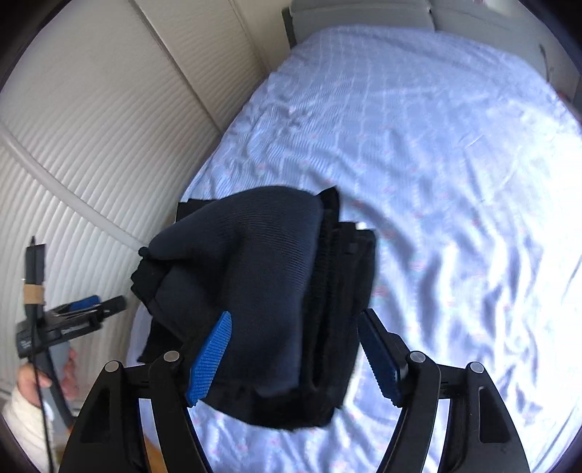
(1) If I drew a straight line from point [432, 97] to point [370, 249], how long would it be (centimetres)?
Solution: 51.7 cm
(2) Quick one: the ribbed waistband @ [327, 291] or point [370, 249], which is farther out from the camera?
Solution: point [370, 249]
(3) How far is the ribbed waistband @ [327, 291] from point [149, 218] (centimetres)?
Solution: 95.6 cm
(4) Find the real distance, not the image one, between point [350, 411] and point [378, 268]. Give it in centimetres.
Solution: 19.9 cm
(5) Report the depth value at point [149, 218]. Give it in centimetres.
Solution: 85.4 cm
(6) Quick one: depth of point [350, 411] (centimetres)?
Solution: 22.6 cm
